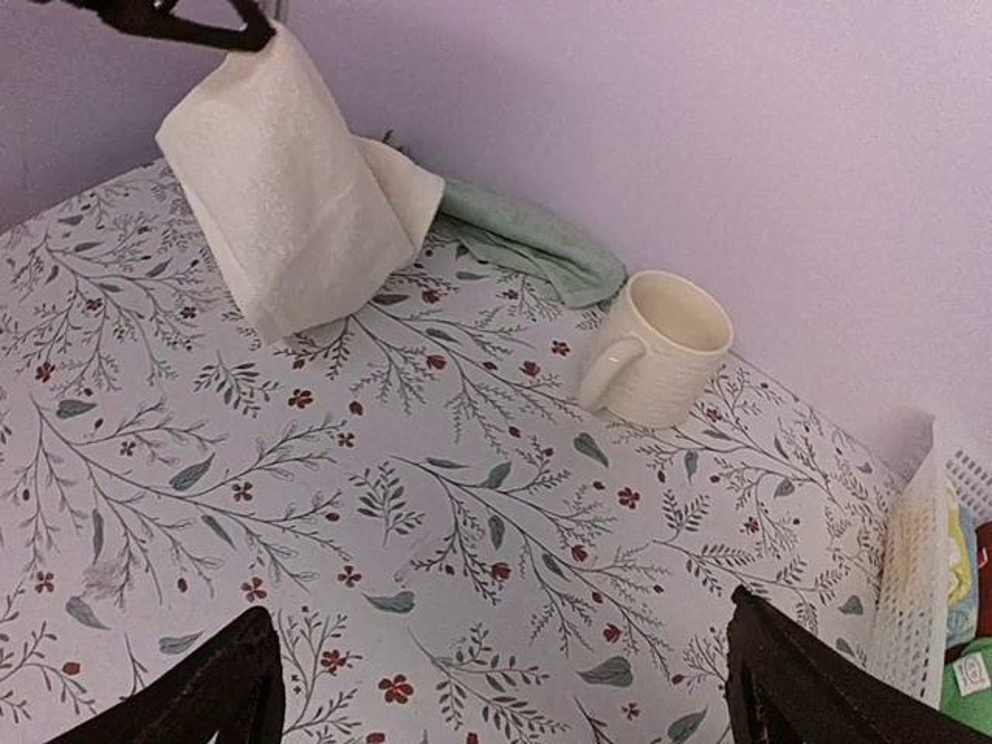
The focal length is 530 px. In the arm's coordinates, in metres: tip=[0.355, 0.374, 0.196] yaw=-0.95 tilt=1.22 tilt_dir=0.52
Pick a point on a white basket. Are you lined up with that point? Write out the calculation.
White basket: at (910, 619)
Going straight down, the gripper lands at: (404, 723)
Offset right in the image ≈ 0.322 m
Offset up in the image ≈ 0.026 m
Image right, in the arm's axes = (cos(yaw), sin(yaw)) = (cos(-0.95), sin(-0.95)) = (0.582, -0.813)
Image up, in the arm's axes = (-sin(yaw), cos(yaw)) = (0.813, 0.582)
Move = offset right × image right + offset up × image up = 0.322 × (0.582, -0.813) + 0.026 × (0.813, 0.582) = (0.209, -0.247) m
Goal = tip + move = (0.355, 0.374) + (0.209, -0.247) = (0.564, 0.127) m
Distance to move = √(0.209² + (-0.247)²) = 0.324 m
Lined up (within 0.02 m)? 0.324 ≥ 0.02, so no
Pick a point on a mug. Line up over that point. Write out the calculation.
Mug: at (662, 340)
Going straight down, the gripper lands at: (404, 723)
Offset right in the image ≈ 0.141 m
Offset up in the image ≈ 0.225 m
Image right, in the arm's axes = (cos(yaw), sin(yaw)) = (cos(-0.95), sin(-0.95)) = (0.582, -0.813)
Image up, in the arm's axes = (-sin(yaw), cos(yaw)) = (0.813, 0.582)
Move = offset right × image right + offset up × image up = 0.141 × (0.582, -0.813) + 0.225 × (0.813, 0.582) = (0.265, 0.016) m
Goal = tip + move = (0.355, 0.374) + (0.265, 0.016) = (0.620, 0.390) m
Distance to move = √(0.265² + 0.016²) = 0.265 m
Lined up before the move (within 0.02 m)? 0.265 ≥ 0.02, so no
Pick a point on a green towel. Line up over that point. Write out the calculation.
Green towel: at (512, 233)
Going straight down, the gripper lands at: (404, 723)
Offset right in the image ≈ 0.057 m
Offset up in the image ≈ 0.410 m
Image right, in the arm's axes = (cos(yaw), sin(yaw)) = (cos(-0.95), sin(-0.95)) = (0.582, -0.813)
Image up, in the arm's axes = (-sin(yaw), cos(yaw)) = (0.813, 0.582)
Move = offset right × image right + offset up × image up = 0.057 × (0.582, -0.813) + 0.410 × (0.813, 0.582) = (0.367, 0.192) m
Goal = tip + move = (0.355, 0.374) + (0.367, 0.192) = (0.722, 0.566) m
Distance to move = √(0.367² + 0.192²) = 0.414 m
Lined up before the move (within 0.02 m)? 0.414 ≥ 0.02, so no
